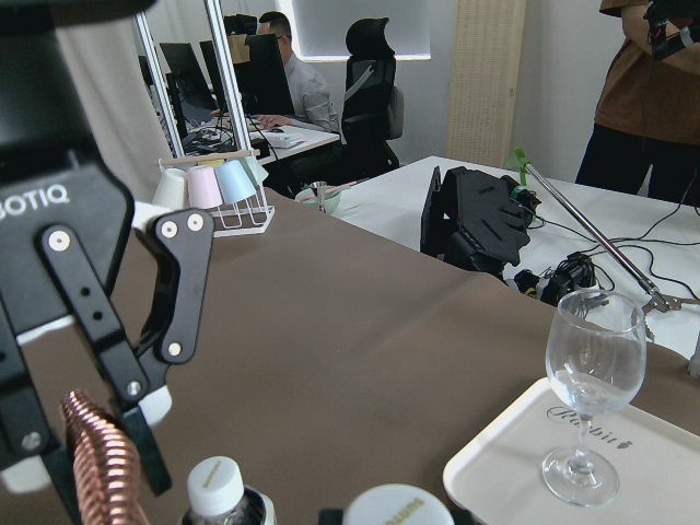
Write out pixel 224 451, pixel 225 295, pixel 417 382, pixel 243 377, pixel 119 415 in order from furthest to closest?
1. pixel 225 295
2. pixel 243 377
3. pixel 417 382
4. pixel 224 451
5. pixel 119 415

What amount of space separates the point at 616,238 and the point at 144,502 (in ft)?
3.396

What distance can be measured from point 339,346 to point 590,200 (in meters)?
0.895

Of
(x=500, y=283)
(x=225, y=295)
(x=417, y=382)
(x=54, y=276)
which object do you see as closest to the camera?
(x=54, y=276)

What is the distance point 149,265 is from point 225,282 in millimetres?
226

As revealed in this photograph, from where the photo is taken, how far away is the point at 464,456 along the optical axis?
527mm

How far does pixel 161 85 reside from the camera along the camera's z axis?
5.797ft

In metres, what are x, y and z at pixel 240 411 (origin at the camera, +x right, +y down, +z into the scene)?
(-0.142, 0.192, 0.644)

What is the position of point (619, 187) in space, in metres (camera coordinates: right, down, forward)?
(0.811, -0.222, 1.528)

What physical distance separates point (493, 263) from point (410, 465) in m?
0.491

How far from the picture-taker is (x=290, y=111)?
82.79 inches

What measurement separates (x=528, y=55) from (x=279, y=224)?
2.064 metres

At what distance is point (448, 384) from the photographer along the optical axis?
0.637 metres

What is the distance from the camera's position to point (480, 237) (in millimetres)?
924

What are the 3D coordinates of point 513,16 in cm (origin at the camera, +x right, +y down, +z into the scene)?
(79.2, -119.2, 246.6)

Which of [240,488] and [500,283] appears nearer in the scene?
[240,488]

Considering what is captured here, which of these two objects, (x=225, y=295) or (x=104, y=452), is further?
(x=225, y=295)

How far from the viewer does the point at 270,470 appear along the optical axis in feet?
1.823

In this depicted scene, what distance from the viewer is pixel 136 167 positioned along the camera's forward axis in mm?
1765

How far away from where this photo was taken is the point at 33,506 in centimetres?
55.4

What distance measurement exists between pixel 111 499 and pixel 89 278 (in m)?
0.070

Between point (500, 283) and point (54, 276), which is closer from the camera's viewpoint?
point (54, 276)

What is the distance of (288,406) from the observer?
0.643 metres
